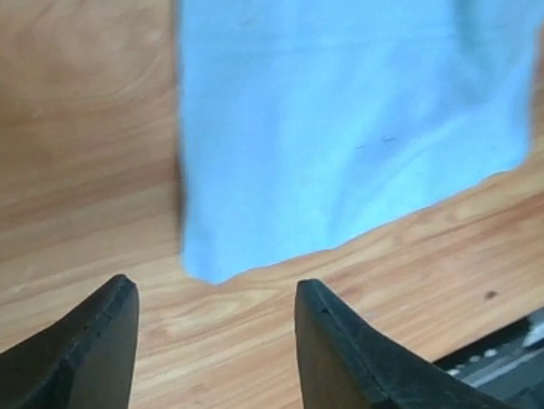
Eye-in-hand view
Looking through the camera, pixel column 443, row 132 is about 0.220 m away.
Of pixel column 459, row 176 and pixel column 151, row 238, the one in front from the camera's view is pixel column 151, row 238.
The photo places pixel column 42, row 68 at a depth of 0.140 m.
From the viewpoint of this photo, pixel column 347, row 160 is 0.202 m away.
